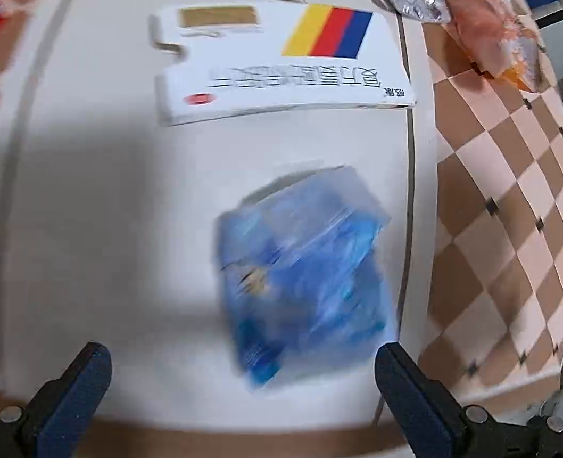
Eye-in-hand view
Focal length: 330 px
Is the camera more than 8.1 centimeters away from the spot at pixel <142, 113>? Answer yes or no.
yes
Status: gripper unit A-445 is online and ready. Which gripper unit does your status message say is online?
The status message says gripper unit A-445 is online.
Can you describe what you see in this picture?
Your gripper's two dark fingers are at the bottom edge, above a pale surface with a few wrappers and packets on it and a brown checkered pattern along the right side.
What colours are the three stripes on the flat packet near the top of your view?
Yellow, red and blue
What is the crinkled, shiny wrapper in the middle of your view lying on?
It is lying on a pale, whitish surface.
7 centimeters: is the spot at pixel <279, 211> farther than that from the camera? Answer yes or no.
yes
How far does the camera sit from the point at <500, 187>?
approx. 21.6 centimeters
